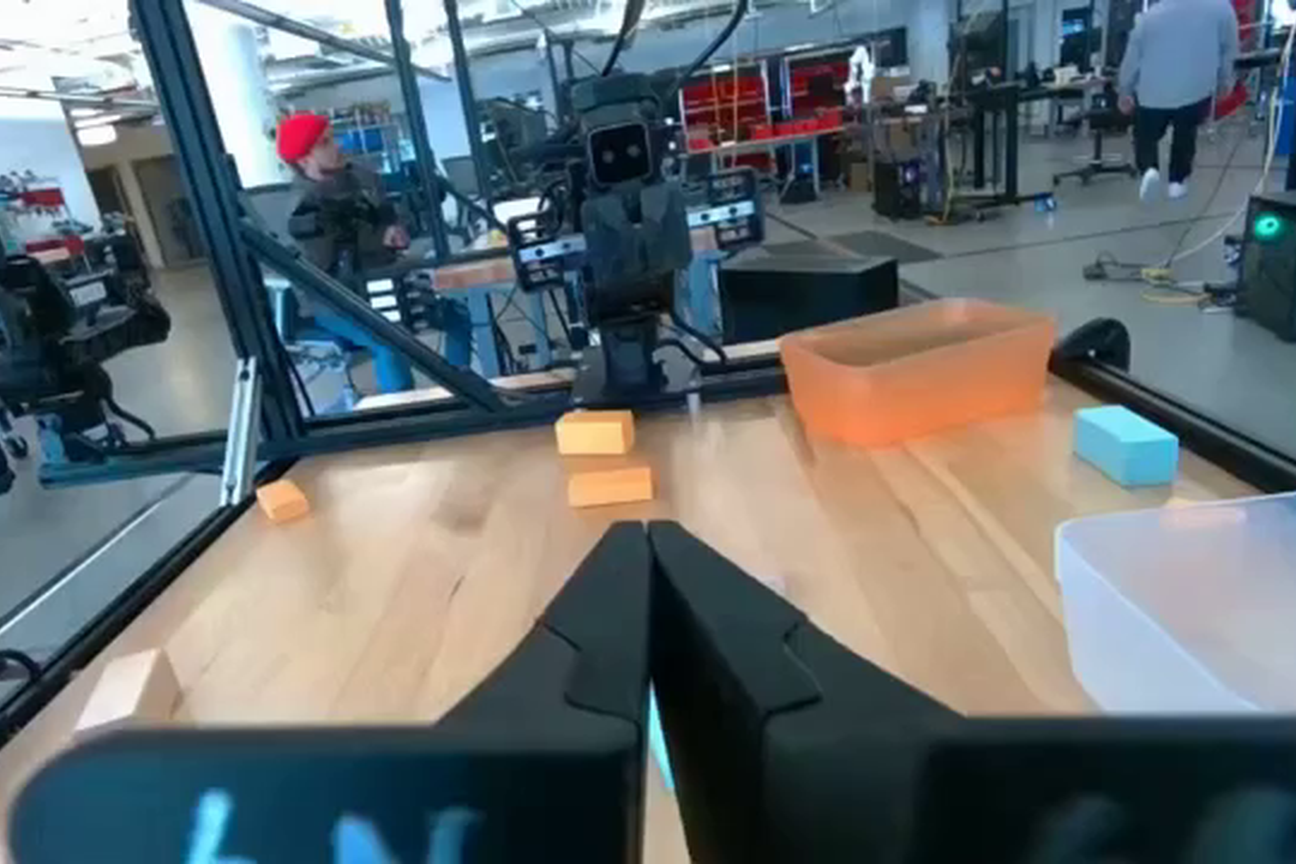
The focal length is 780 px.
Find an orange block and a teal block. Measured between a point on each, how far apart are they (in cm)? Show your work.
Orange block: at (596, 433), depth ≈ 66.8 cm
Teal block: at (1124, 445), depth ≈ 47.3 cm
Gap across the image ≈ 31.9 cm
Depth gap = 66.8 - 47.3 = 19.5 cm
Total distance = √(gap across the image² + depth gap²) = √(31.9² + 19.5²) = 37.4 cm
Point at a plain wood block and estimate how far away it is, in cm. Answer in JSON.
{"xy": [133, 699], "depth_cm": 38.8}
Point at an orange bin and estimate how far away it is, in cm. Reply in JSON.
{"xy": [927, 368], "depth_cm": 57.9}
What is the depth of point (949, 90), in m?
4.326
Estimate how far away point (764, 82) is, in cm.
438.6
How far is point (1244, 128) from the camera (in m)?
4.419
